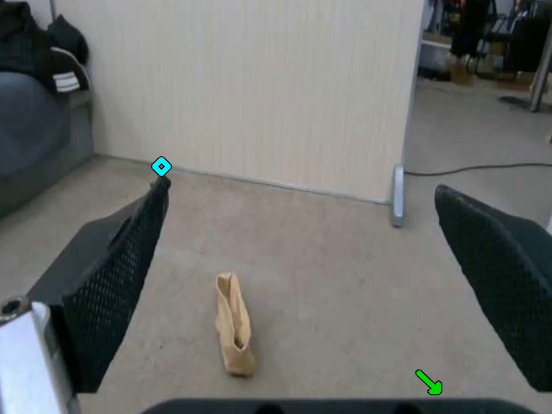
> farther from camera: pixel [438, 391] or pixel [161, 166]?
pixel [161, 166]
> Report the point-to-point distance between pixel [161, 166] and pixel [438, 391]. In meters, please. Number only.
1.089
